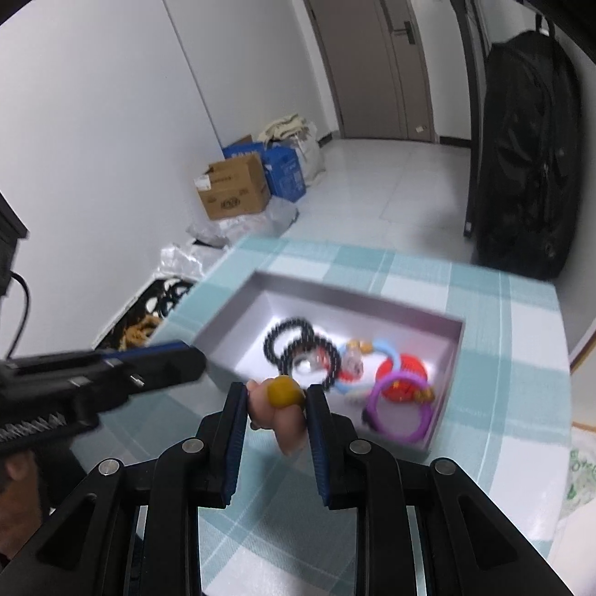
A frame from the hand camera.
Would shifting the red disc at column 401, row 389 to the right, in the camera's view, reduce its clearance from the yellow ball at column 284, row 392?
(A) no (B) yes
Answer: (A)
To bring the yellow ball horizontally closer to the red disc, is moving it rightward in the image the wrong way?
(A) no (B) yes
Answer: (A)
If this were one lens of a stereo pair, which would show the smaller disparity between left and right images: the red disc or the yellow ball?
(A) the yellow ball (B) the red disc
Answer: (B)
In a camera frame with z pointing forward, is the z-offset from the yellow ball to the red disc positive or negative?
(A) negative (B) positive
Answer: (B)
